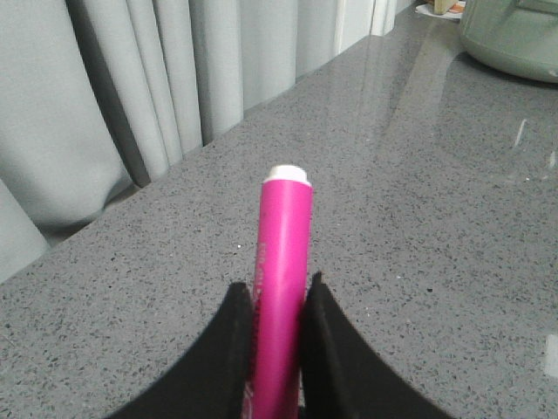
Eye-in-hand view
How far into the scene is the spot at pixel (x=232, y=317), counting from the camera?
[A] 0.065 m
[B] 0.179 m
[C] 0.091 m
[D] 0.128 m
C
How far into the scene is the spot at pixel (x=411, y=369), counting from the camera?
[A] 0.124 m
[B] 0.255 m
B
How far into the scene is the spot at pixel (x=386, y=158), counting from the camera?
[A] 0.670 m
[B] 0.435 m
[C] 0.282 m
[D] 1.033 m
B
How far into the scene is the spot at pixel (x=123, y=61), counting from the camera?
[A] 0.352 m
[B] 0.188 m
A
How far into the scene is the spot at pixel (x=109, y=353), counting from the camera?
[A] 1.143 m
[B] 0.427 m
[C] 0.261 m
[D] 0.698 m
C
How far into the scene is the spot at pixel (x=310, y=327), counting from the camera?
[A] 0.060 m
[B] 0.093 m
B
